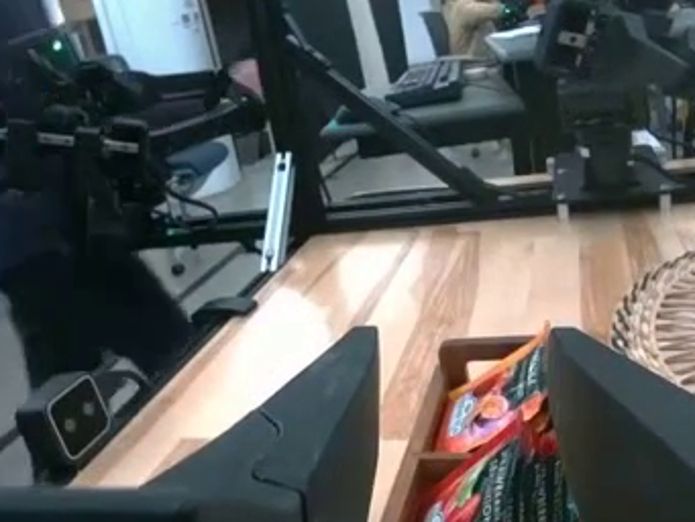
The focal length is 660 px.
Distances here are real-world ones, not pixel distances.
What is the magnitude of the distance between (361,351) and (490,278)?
52.6cm

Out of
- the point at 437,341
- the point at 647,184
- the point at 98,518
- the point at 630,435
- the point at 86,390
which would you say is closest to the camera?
the point at 98,518

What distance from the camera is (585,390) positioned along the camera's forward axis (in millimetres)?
86

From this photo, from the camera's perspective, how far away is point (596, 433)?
83 millimetres

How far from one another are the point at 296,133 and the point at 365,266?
20.1 cm

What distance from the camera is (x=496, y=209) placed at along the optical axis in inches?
29.66

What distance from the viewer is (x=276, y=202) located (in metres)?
0.780

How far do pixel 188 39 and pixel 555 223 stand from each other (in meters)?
3.956

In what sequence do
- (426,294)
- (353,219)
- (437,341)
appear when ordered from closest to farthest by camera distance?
(437,341) < (426,294) < (353,219)

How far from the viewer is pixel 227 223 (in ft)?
2.960

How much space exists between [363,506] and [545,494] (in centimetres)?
18.6

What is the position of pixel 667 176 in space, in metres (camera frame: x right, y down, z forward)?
(0.347, -0.092, 0.689)

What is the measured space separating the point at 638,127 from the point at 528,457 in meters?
0.527

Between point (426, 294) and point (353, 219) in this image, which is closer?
point (426, 294)

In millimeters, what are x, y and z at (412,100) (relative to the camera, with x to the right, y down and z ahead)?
(123, -296, 1212)

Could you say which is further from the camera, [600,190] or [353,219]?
[353,219]

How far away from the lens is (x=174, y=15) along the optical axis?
4154mm

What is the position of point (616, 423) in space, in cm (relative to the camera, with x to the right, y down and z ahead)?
(3.2, 1.9, 7.8)

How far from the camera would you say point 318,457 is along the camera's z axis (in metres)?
0.065

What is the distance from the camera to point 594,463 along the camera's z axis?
0.278 ft

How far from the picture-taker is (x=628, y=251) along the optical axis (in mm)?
594

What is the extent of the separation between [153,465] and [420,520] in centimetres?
21.3

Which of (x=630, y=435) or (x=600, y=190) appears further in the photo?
(x=600, y=190)
